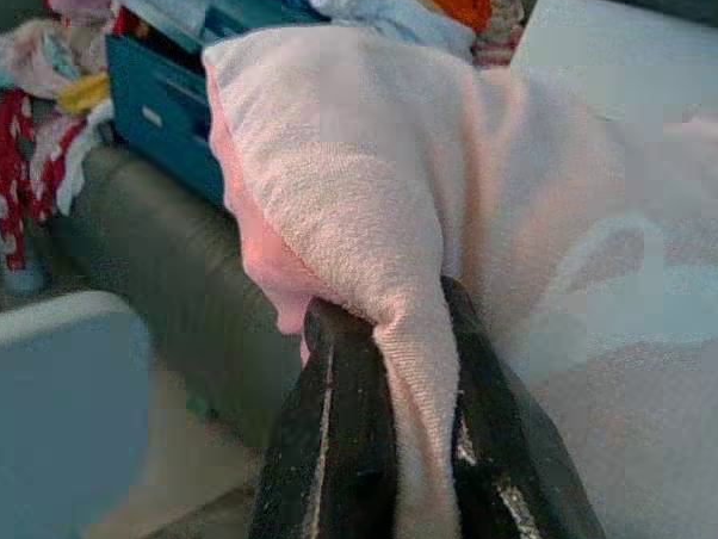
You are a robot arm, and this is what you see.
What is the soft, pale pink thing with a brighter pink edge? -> It is a piece of cloth.
Quick sanity check: pixel <36, 349> more than 10 centimetres out from the camera? -> Yes
Figure out whether the pink cloth @ <416, 227> or pixel <105, 390> is nearer the camera. -> The pink cloth @ <416, 227>
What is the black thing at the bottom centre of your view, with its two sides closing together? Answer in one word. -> Gripper
Tell me the distance between the camera and pixel <459, 90>. Use centimeters. Don't use digits. -> Twelve centimetres
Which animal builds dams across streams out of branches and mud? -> The beaver
What's the distance to pixel <308, 85> from the camera position, in centimeters? Don't use digits. -> Eleven centimetres
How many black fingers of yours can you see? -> I can see two black fingers.
